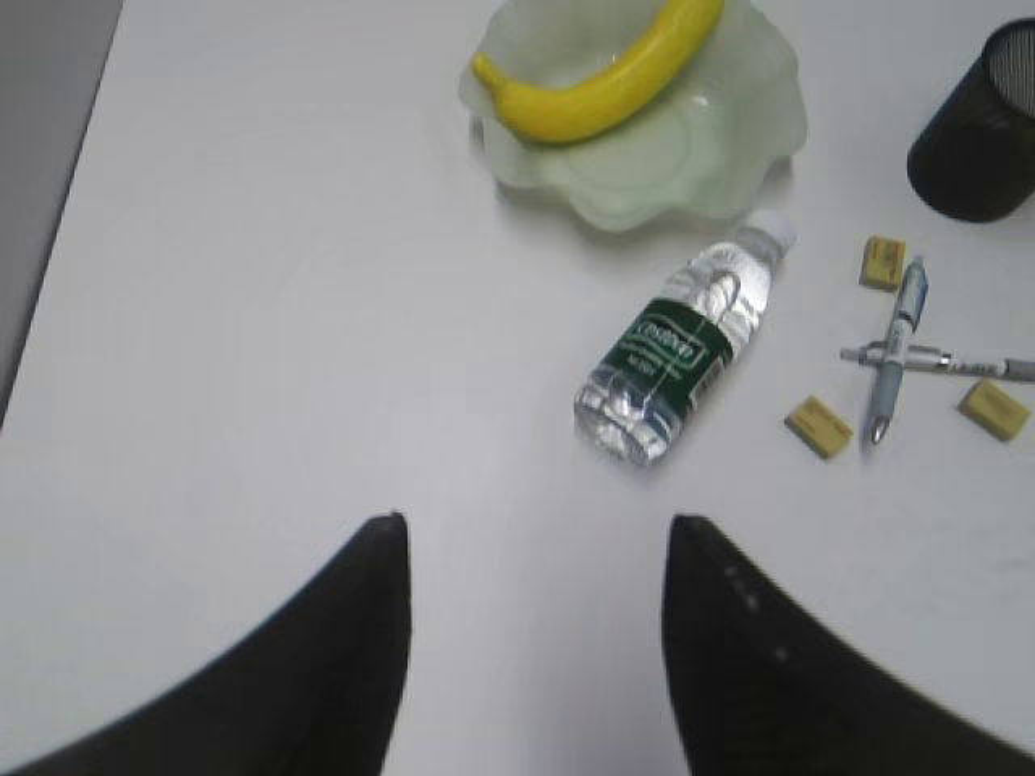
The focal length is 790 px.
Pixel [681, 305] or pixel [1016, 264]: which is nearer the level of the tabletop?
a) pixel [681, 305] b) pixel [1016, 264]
b
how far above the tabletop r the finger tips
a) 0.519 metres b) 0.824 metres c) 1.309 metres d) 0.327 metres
d
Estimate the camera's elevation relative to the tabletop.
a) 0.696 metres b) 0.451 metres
b
